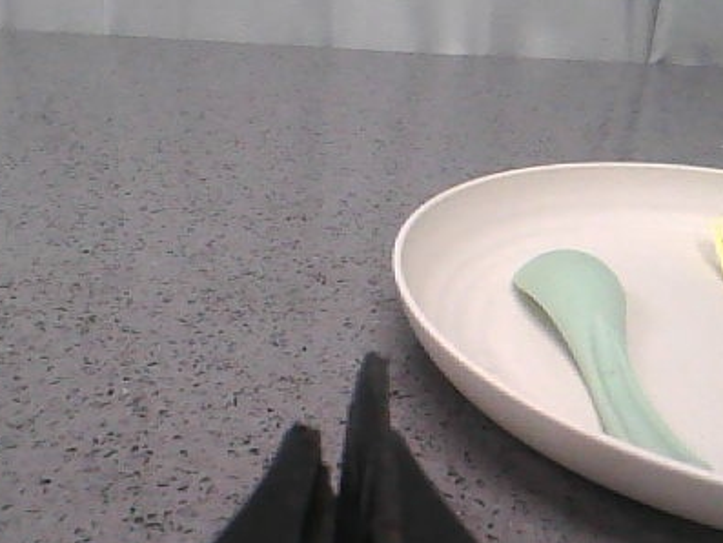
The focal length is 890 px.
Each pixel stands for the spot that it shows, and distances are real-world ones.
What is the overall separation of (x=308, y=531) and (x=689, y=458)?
179 mm

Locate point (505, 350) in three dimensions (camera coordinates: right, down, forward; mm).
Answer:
(48, 26, 298)

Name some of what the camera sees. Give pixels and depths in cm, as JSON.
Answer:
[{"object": "plate", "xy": [498, 356], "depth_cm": 29.4}]

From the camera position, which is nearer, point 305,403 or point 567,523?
point 567,523

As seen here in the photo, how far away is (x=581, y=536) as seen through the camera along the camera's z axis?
220mm

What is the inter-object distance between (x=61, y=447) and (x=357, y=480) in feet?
0.512

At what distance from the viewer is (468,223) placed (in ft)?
1.147

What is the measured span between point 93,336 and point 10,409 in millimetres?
46

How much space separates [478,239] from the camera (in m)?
0.349

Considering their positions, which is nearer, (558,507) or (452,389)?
(558,507)

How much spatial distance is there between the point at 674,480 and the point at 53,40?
637 millimetres

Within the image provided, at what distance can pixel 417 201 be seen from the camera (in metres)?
0.428

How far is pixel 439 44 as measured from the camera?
2.418 feet

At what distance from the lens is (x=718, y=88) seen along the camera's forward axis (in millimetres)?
667

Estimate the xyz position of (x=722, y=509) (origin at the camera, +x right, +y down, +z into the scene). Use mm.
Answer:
(82, 54, 204)

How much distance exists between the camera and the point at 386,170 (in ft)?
1.530

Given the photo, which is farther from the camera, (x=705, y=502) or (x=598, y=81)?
(x=598, y=81)

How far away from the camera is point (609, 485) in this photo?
224mm
